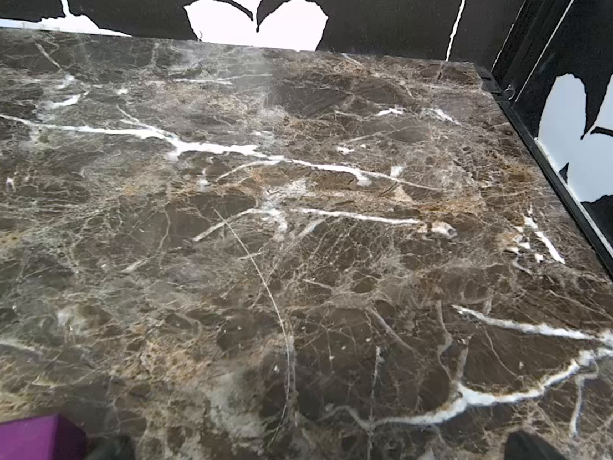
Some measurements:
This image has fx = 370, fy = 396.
- From the jaws, how far left or right is the dark purple cube?
Options: 101 mm right | 101 mm left
- 101 mm left
- I want to know how far the dark purple cube is from the camera.
Options: 122 mm | 237 mm
- 122 mm
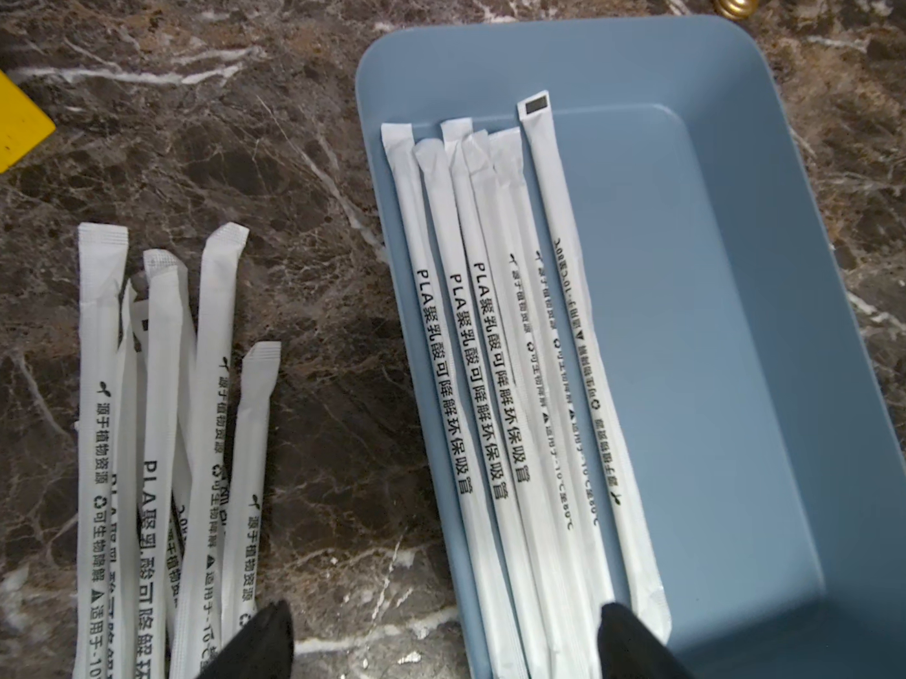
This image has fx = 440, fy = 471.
- From the jaws, how far left or right is the blue tray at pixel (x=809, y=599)?
Options: 171 mm left | 171 mm right
- 171 mm right
- I want to know how far the blue tray is from the camera.
Options: 497 mm | 314 mm | 198 mm
- 198 mm
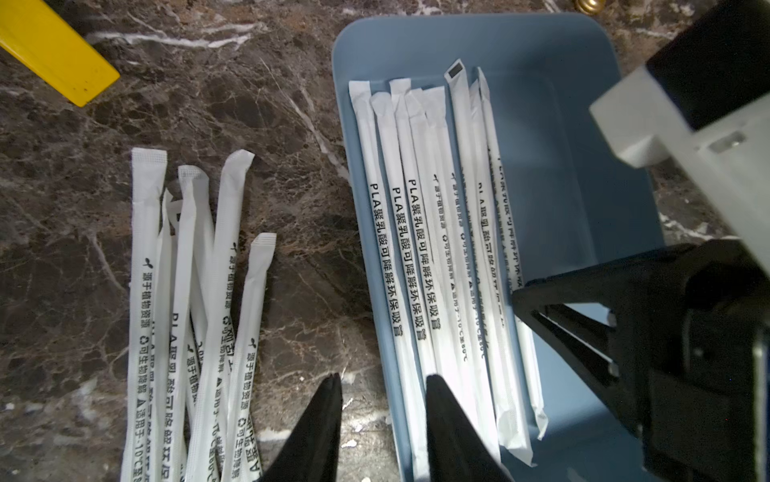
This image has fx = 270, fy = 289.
- From the jaws, how far left or right is the blue tray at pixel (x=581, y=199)?
Options: 155 mm left | 155 mm right
- 155 mm right
- I want to know how far the blue tray is from the camera.
Options: 110 mm | 205 mm | 59 mm | 32 mm
- 205 mm
